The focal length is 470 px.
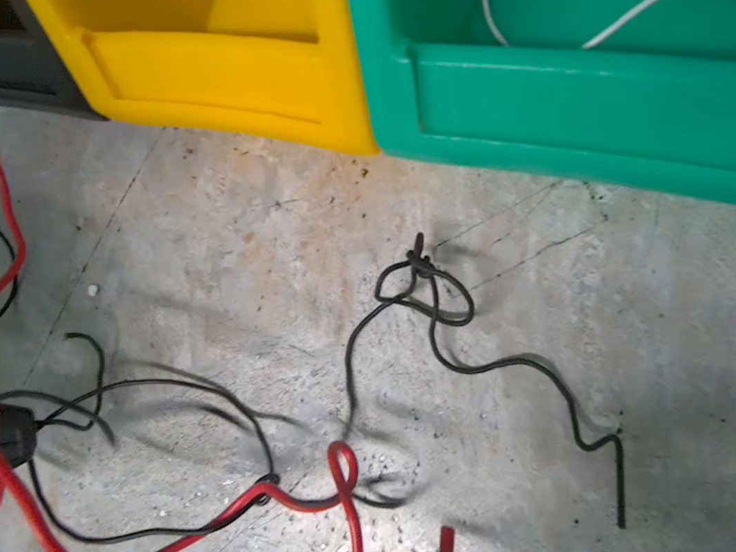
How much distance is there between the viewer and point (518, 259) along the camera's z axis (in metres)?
0.147

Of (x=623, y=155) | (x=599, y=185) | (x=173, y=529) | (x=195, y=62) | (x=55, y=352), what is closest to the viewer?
(x=623, y=155)

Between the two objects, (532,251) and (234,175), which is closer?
(532,251)

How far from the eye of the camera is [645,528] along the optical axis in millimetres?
117

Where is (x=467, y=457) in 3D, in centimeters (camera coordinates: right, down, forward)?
(3.3, 5.5, 14.4)

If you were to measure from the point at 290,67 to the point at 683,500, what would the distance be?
0.160m

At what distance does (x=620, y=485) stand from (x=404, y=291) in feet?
0.291

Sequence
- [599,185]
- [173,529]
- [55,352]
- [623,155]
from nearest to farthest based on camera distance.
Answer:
[623,155]
[599,185]
[173,529]
[55,352]

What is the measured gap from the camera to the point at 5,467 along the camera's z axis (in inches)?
7.06

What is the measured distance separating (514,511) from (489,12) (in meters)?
0.152

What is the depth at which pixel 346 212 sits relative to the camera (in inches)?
7.07

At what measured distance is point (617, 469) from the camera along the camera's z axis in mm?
123

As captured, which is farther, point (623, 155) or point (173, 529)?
point (173, 529)

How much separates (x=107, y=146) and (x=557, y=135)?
21.4cm

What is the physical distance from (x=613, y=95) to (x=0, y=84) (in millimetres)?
243

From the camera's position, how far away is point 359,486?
160mm

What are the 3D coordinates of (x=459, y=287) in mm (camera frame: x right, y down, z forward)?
(32, 4, 154)

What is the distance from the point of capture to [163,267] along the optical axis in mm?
218

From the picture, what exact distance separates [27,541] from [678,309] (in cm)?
28.1

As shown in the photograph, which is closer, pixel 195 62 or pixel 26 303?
pixel 195 62

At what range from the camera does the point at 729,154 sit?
9.4 cm

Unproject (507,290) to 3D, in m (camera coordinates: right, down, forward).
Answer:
(0.046, 0.004, 0.147)

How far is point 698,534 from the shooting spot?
0.111m
